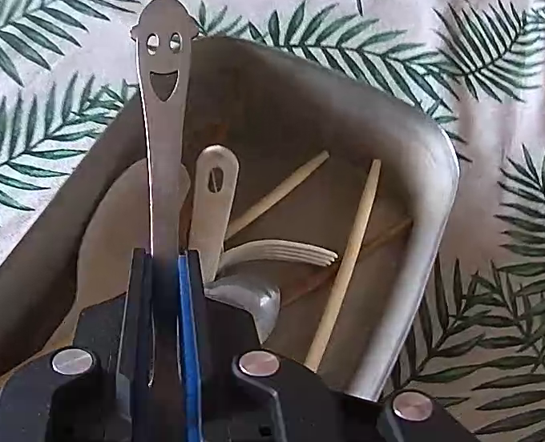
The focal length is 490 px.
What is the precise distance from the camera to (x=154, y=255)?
122 mm

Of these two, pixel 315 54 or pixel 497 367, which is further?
pixel 315 54

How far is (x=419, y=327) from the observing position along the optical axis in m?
0.201

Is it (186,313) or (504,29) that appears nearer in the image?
(186,313)

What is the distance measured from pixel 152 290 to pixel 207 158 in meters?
0.074

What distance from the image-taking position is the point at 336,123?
0.204 meters

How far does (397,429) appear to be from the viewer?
7.4 centimetres

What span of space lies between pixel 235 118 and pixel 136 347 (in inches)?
5.99

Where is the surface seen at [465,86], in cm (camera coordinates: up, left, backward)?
(7.1, -11.4, -26.3)

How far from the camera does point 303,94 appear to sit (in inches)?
7.80

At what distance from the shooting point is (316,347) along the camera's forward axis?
189mm

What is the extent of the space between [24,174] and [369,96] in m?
0.161

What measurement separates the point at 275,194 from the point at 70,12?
173mm

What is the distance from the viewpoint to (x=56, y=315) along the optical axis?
179mm

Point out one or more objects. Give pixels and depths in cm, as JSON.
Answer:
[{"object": "metal tray", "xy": [432, 166], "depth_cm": 18.5}, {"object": "steel spoon", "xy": [161, 102], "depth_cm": 13.1}]

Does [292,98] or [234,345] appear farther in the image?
[292,98]

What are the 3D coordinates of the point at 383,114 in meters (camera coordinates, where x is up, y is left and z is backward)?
(0.040, -0.044, -0.188)

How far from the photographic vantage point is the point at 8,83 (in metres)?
0.235
